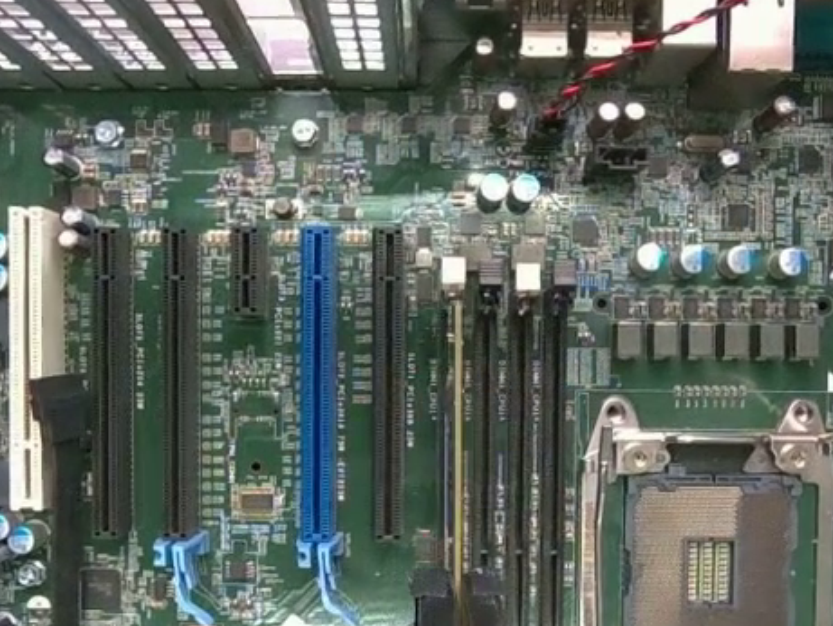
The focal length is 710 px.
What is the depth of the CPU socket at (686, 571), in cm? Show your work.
Physical size ≈ 5.0 cm
Edges: (624, 570), (790, 573)
Size in the image = √((790 - 624)² + (573 - 570)²) = 166 px
Distance = focal length · physical size / size in the image = 710 · 5.0 / 166 = 21.4 cm
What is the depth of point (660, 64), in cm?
19.5
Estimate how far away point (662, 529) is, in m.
0.21
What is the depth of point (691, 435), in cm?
20.8
